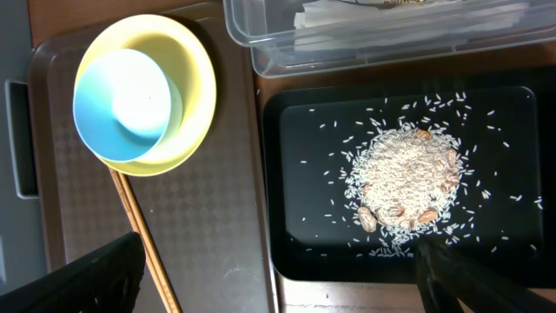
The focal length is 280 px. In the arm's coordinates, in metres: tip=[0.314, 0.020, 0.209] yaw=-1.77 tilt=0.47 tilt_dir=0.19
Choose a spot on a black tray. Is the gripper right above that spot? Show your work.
Black tray: at (514, 92)
Going straight down, the gripper lands at: (314, 188)
Error right in the picture ≈ 0.190 m
Error up in the picture ≈ 0.098 m
Picture right, in the arm's axes = (cos(yaw), sin(yaw)) = (cos(-1.77), sin(-1.77)) = (-0.198, -0.980)
Picture up, in the arm's axes = (-sin(yaw), cos(yaw)) = (0.980, -0.198)
Move = error right × picture right + error up × picture up = 0.190 × (-0.198, -0.980) + 0.098 × (0.980, -0.198) = (0.058, -0.206) m
Goal = tip + move = (0.314, 0.020) + (0.058, -0.206) = (0.372, -0.186) m
Length of the move = √(0.058² + (-0.206)²) = 0.214 m
Lined up (within 0.02 m)? 0.214 ≥ 0.02, so no
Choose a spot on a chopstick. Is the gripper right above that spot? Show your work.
Chopstick: at (135, 218)
Going straight down, the gripper lands at: (314, 188)
Error right in the picture ≈ -0.219 m
Error up in the picture ≈ -0.043 m
Picture right, in the arm's axes = (cos(yaw), sin(yaw)) = (cos(-1.77), sin(-1.77)) = (-0.198, -0.980)
Picture up, in the arm's axes = (-sin(yaw), cos(yaw)) = (0.980, -0.198)
Move = error right × picture right + error up × picture up = -0.219 × (-0.198, -0.980) + (-0.043) × (0.980, -0.198) = (0.001, 0.223) m
Goal = tip + move = (0.314, 0.020) + (0.001, 0.223) = (0.315, 0.243) m
Length of the move = √(0.001² + 0.223²) = 0.223 m
Lined up (within 0.02 m)? 0.223 ≥ 0.02, so no
